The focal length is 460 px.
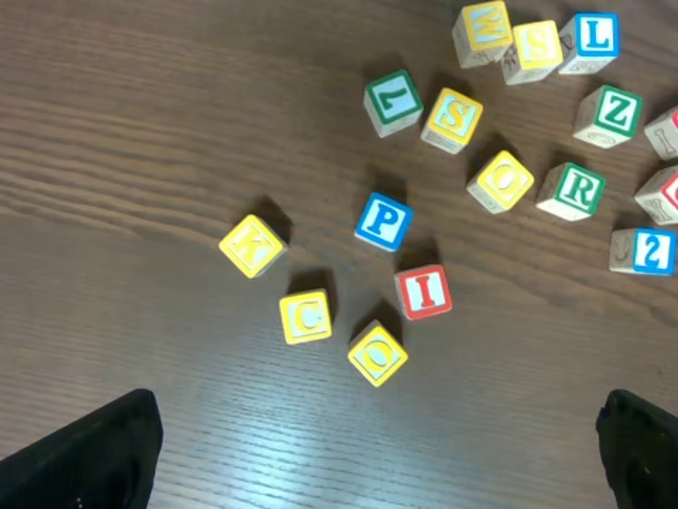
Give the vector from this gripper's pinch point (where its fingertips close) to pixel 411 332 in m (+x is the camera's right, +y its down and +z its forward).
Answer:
(0.045, 0.022, 0.230)

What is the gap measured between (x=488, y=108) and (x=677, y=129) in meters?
0.129

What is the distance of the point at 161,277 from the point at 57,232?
78 mm

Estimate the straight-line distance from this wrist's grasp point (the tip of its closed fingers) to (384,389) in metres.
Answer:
0.240

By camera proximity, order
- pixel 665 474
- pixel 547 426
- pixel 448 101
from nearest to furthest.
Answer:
pixel 665 474 < pixel 448 101 < pixel 547 426

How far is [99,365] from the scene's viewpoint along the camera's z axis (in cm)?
32.9

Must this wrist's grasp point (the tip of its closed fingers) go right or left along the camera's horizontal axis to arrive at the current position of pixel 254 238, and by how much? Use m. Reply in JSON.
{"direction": "left", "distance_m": 0.060}

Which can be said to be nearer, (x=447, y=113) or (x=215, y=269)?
(x=447, y=113)

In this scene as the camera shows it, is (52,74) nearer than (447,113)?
No

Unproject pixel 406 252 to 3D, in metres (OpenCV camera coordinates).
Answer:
(0.048, -0.002, 0.326)

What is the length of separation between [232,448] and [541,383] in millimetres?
226

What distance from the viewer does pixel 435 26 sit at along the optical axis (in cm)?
32.9

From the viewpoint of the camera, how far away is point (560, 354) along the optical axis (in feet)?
1.060

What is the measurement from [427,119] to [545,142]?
8.9 cm

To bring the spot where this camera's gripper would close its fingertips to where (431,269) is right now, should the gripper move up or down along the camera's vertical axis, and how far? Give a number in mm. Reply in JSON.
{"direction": "up", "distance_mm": 24}

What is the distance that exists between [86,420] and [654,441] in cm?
9.5

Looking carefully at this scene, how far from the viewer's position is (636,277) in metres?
0.323

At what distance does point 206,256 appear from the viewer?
0.329 m

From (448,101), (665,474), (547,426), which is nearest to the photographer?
(665,474)

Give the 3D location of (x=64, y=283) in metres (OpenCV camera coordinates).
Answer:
(-0.188, 0.020, 0.330)

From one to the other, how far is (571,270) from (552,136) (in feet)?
0.327

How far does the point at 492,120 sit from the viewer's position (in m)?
0.327

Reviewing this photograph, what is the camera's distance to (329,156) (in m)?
0.328

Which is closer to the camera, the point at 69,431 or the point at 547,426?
the point at 69,431

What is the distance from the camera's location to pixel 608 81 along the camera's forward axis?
0.326 m

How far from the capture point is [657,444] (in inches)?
2.74

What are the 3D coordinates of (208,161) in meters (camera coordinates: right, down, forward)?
(-0.091, -0.065, 0.330)
